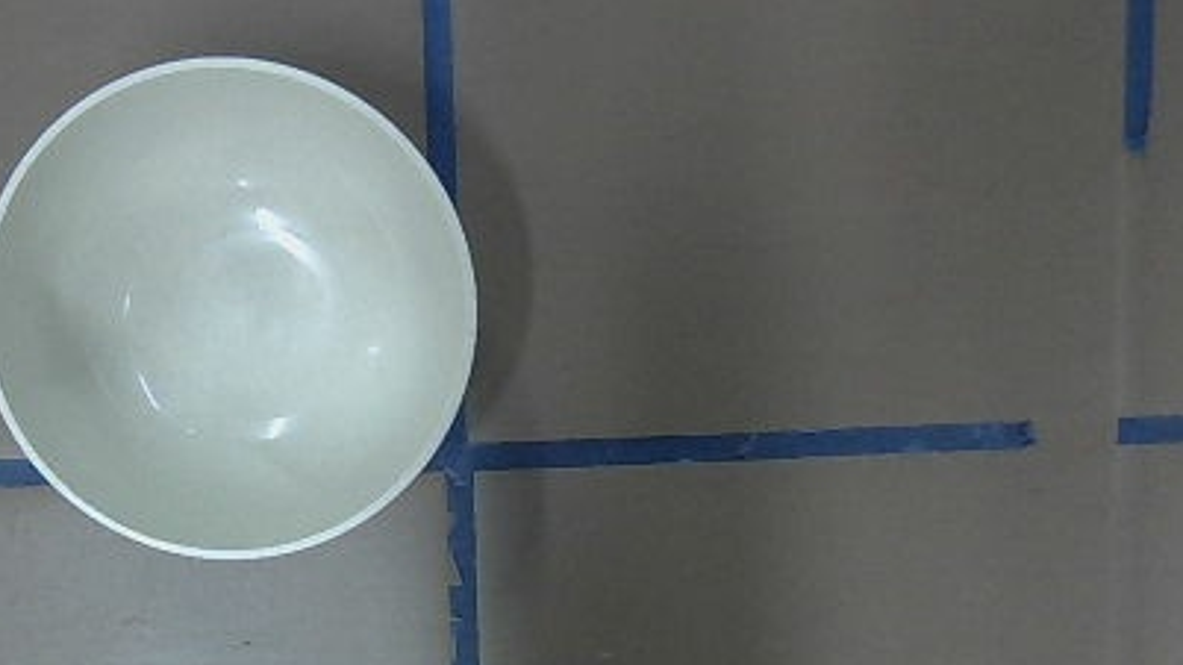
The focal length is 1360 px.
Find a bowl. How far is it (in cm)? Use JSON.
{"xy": [231, 281], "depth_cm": 47.6}
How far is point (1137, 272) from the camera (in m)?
0.48
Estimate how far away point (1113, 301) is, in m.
0.48
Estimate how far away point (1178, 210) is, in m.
0.48
